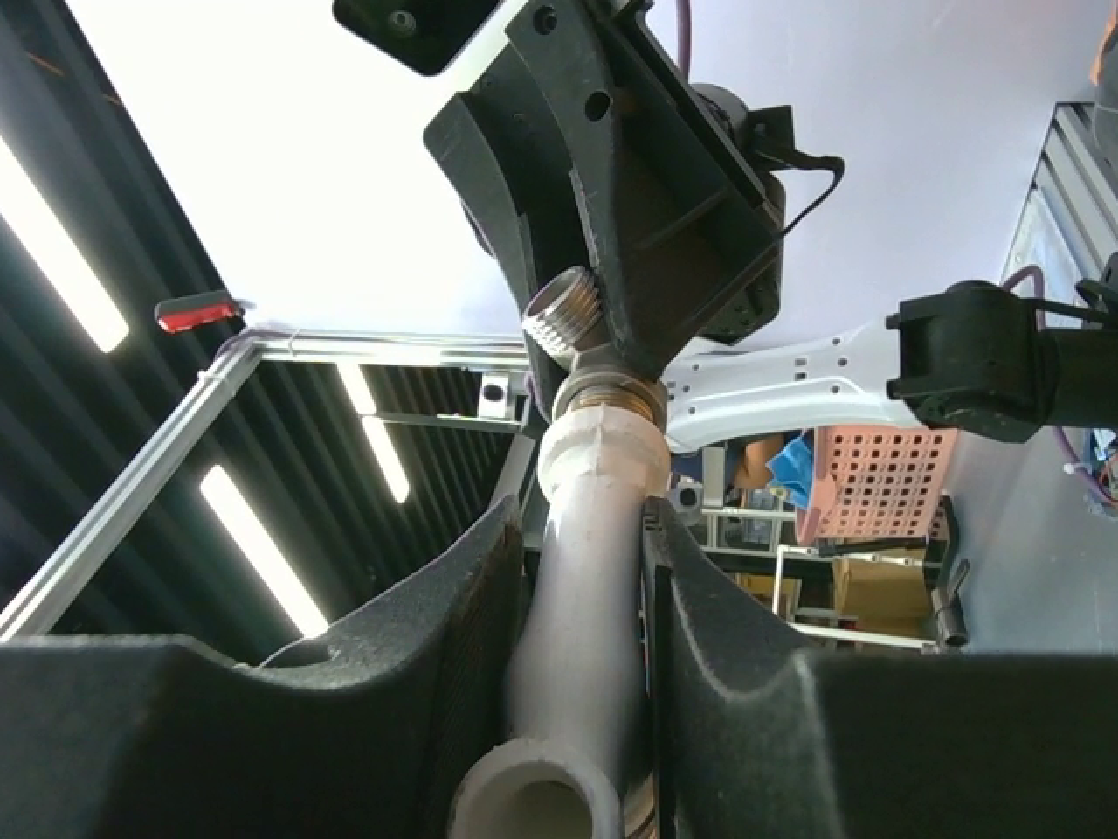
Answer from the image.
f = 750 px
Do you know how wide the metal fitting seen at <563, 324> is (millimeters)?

20 mm

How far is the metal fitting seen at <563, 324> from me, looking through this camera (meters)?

0.176 m

